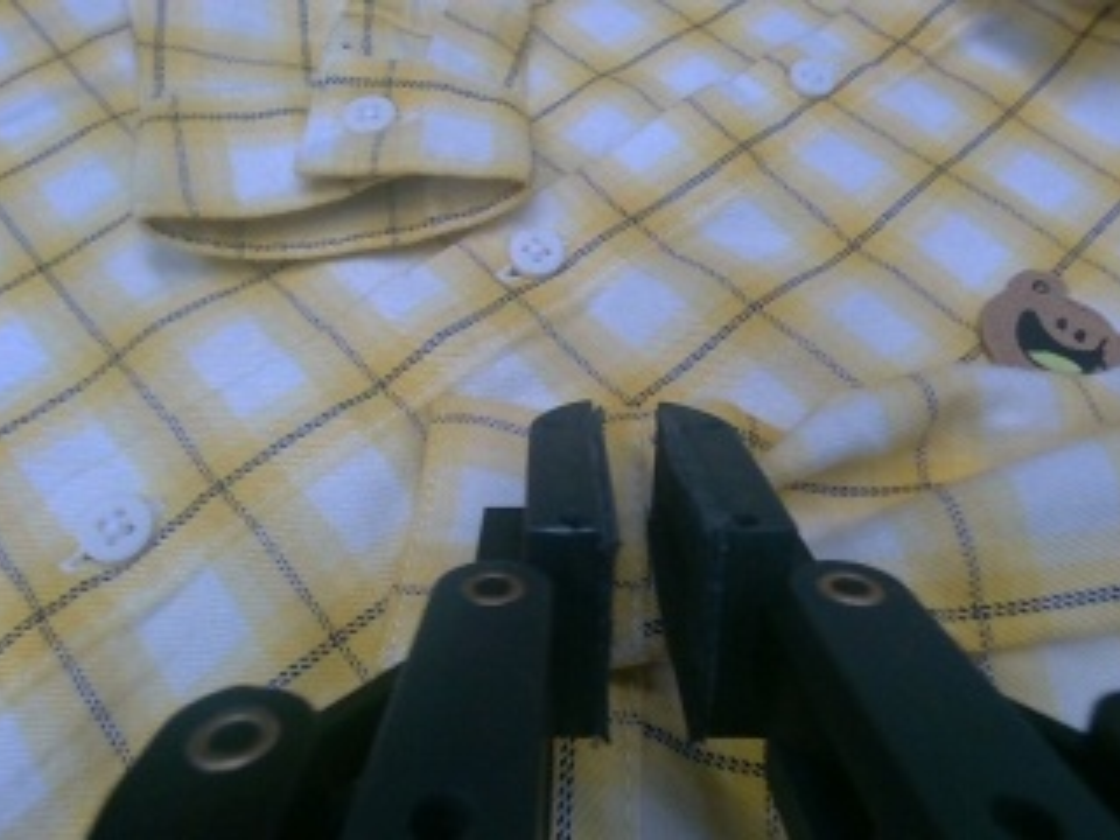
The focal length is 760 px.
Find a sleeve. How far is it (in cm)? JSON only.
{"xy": [334, 113], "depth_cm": 14.6}
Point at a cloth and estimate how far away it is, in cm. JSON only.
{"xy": [180, 299], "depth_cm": 13.7}
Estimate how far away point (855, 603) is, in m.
0.067
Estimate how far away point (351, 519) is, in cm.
11.8
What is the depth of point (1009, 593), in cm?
9.0
